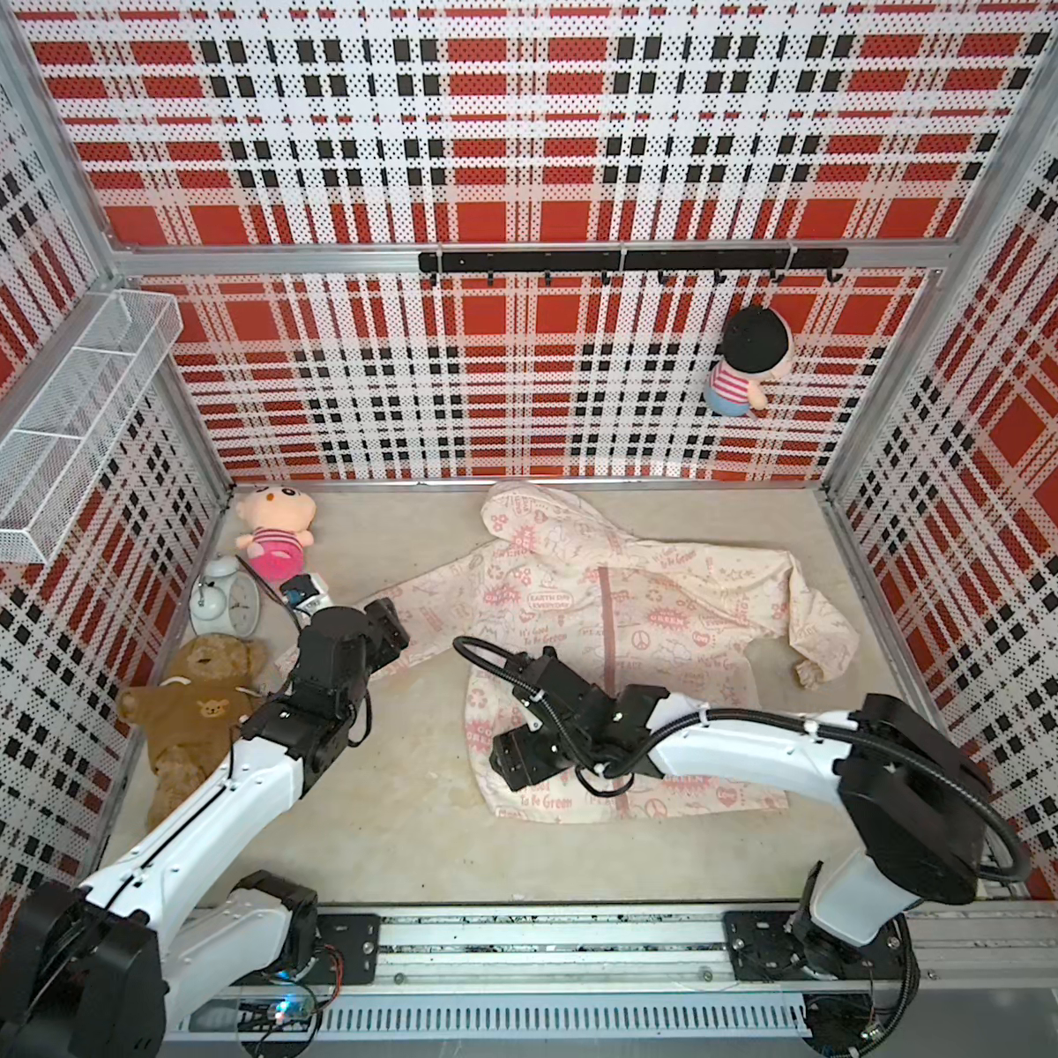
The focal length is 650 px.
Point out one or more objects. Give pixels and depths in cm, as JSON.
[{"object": "black hook rail", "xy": [778, 261], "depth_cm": 89.9}, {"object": "black-haired hanging doll", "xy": [758, 338], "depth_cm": 93.9}]
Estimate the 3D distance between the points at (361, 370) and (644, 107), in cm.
56.6
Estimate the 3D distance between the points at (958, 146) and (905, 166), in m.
0.060
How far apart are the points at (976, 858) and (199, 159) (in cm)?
108.0
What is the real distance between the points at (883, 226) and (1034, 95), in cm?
18.9
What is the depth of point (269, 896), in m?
0.650
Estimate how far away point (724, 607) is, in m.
1.016
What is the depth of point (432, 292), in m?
0.979
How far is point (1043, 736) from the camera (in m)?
0.803
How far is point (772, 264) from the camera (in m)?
0.900
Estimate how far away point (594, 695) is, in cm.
67.4
